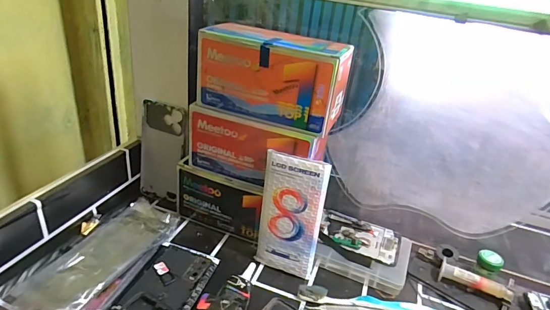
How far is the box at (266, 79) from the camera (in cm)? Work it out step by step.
Edges: (197, 63), (345, 92)
True span ≈ 19.1 cm
Span in the image = √((345 − 197)² + (92 − 63)²) = 151 px
Focal length ≈ 360 px
Depth = focal length × true span / span in the image = 360 × 19.1 / 151 = 45.5 cm
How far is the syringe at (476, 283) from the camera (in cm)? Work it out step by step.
Edges: (439, 269), (513, 292)
True span ≈ 10.4 cm
Span in the image = √((513 − 439)² + (292 − 269)²) = 77 px
Depth = focal length × true span / span in the image = 360 × 10.4 / 77 = 48.6 cm
